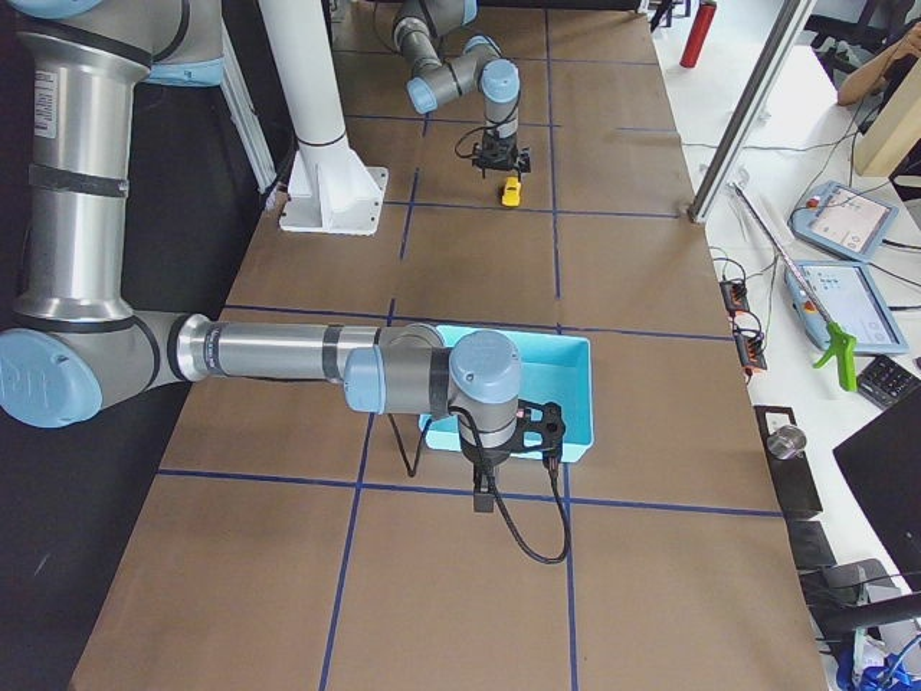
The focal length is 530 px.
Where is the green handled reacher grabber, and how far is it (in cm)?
(842, 344), 123.1 cm
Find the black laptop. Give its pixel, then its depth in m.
(881, 462), 0.904 m
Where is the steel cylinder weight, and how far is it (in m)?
(786, 442), 1.084 m
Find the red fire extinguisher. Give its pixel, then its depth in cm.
(700, 26), 198.4 cm
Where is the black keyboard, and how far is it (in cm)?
(884, 382), 125.6 cm
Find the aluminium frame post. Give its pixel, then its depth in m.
(736, 147), 1.245 m
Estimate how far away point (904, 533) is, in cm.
88.3
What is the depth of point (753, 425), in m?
1.096
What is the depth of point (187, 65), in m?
0.647
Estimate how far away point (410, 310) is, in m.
1.267
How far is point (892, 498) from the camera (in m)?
0.883
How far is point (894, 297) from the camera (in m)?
1.428
